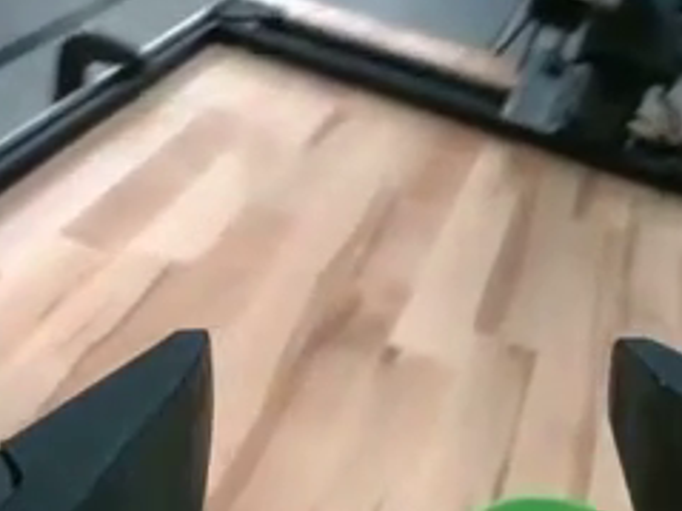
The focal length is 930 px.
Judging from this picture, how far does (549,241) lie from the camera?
712mm

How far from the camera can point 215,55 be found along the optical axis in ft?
2.808

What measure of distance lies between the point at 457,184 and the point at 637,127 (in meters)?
0.204

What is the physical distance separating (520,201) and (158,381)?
0.681 metres

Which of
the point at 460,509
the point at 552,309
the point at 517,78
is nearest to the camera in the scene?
the point at 460,509

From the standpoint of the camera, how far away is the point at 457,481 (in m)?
0.510

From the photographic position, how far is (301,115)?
0.798 metres

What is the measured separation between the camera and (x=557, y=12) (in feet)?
2.091

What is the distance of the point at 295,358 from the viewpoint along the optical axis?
564 mm

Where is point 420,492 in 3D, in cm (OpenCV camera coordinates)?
(4.2, 12.6, 49.9)

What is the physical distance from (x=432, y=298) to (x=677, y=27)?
23.8 cm

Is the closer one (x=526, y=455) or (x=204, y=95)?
(x=526, y=455)

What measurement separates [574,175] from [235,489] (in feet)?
1.500

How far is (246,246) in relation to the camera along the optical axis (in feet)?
2.094

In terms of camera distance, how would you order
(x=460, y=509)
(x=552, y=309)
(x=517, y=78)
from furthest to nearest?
(x=517, y=78) → (x=552, y=309) → (x=460, y=509)

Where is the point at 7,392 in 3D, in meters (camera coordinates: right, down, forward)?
(-0.178, 0.073, 0.494)

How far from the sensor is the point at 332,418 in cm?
53.1

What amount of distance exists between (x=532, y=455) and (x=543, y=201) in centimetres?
27.8

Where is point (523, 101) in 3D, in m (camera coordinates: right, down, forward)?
(0.171, -0.145, 0.863)

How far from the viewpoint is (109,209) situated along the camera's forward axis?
642 mm

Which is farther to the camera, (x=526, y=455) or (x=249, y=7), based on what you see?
(x=249, y=7)

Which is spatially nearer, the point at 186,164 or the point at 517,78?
the point at 186,164

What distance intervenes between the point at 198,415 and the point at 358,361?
47.5cm
